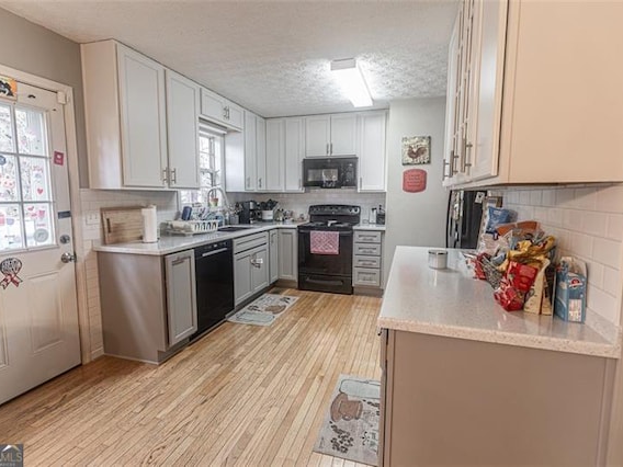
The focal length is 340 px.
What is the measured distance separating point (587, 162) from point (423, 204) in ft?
10.2

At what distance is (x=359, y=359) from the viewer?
274 centimetres

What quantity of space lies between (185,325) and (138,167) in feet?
4.42

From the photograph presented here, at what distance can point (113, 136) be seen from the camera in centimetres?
251

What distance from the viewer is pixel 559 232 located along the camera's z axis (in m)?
1.38

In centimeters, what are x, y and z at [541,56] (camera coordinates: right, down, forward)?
(66, -51, 99)

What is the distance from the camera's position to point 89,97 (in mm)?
2520

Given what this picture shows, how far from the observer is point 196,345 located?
2960 mm

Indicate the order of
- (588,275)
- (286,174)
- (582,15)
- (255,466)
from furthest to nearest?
(286,174)
(255,466)
(588,275)
(582,15)

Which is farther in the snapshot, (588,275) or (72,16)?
(72,16)

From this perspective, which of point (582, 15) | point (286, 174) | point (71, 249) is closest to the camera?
point (582, 15)

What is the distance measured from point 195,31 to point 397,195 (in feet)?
9.03

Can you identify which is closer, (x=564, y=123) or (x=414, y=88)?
(x=564, y=123)

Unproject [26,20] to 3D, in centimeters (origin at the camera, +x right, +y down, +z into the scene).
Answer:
(-181, -136, 212)

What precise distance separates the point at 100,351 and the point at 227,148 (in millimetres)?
2768

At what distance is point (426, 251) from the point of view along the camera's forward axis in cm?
261

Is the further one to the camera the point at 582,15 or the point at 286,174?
the point at 286,174

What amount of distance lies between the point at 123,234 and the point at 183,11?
1797 mm

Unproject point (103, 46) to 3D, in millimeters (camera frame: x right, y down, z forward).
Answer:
(-1515, -1361, 2442)

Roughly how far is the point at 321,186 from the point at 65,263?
305 cm

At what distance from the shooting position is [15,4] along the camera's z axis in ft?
6.42

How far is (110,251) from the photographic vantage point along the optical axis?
2636 mm

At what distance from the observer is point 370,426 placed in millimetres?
1954
